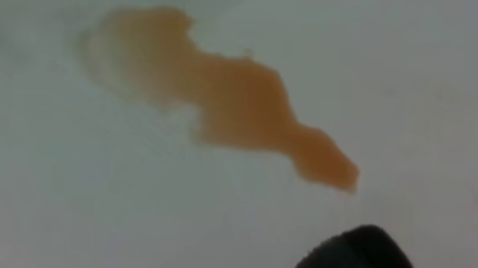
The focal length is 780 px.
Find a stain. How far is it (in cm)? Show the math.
Position in the image: (141, 53)
Edges: (99, 23), (357, 174)
Apparent size = √((357 - 99)² + (174 - 23)²) = 299 px
Actual size ≈ 11.0 cm
Distance from the camera = focal length · actual size / apparent size = 780 · 11.0 / 299 = 28.7 cm
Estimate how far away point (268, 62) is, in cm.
29.0
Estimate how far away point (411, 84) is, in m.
0.28
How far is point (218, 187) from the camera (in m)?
0.25
